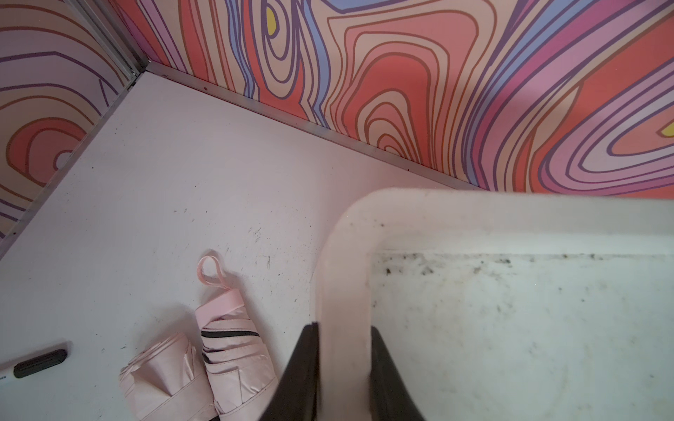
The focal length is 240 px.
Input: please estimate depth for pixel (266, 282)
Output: roughly 12.8 inches
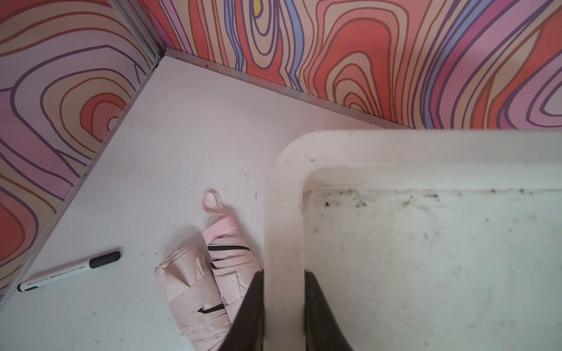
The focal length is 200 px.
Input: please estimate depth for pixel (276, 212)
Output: roughly 3.2 inches
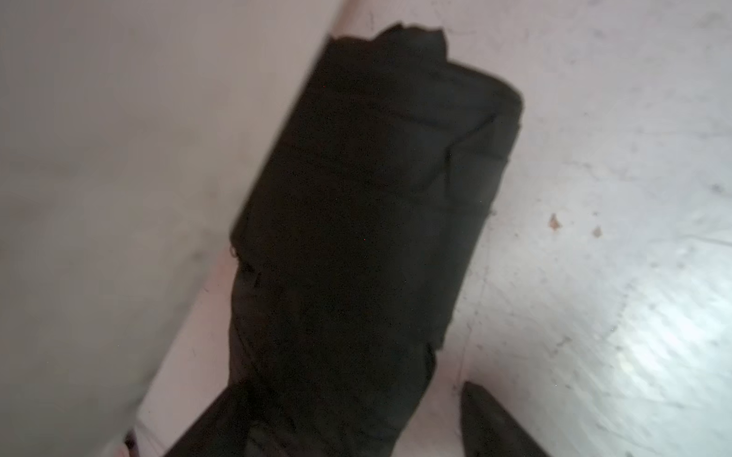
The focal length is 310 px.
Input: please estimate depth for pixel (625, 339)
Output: roughly 3.2 inches
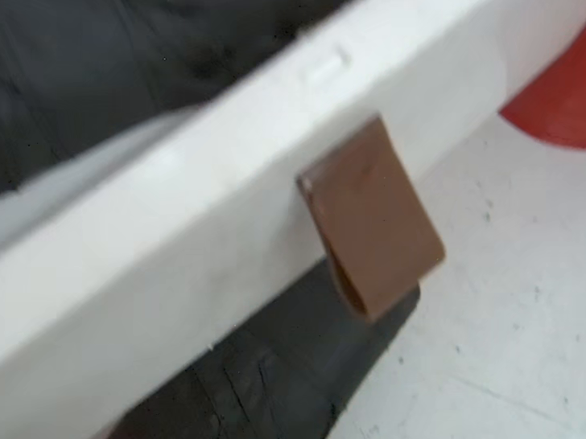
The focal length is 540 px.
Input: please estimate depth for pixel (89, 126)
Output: roughly 5.2 inches
